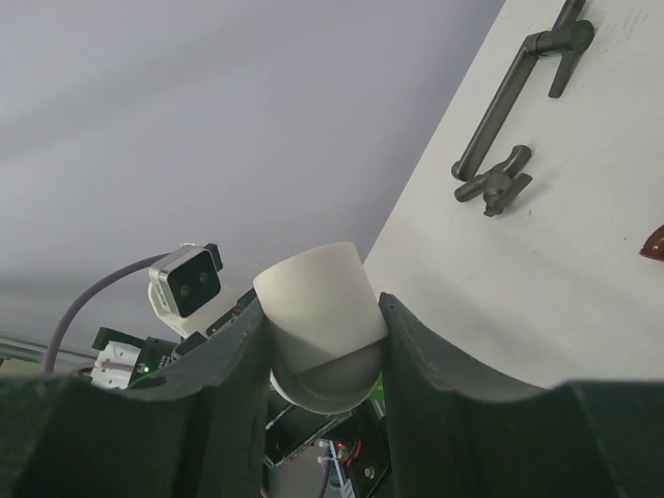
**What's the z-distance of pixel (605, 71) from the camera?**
Close to 397 mm.

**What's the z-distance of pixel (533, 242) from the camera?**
Close to 404 mm.

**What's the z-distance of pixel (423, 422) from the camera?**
Close to 72 mm.

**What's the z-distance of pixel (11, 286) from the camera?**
Close to 703 mm.

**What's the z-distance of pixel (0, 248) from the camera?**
Close to 674 mm.

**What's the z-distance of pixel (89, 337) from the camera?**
Close to 766 mm.

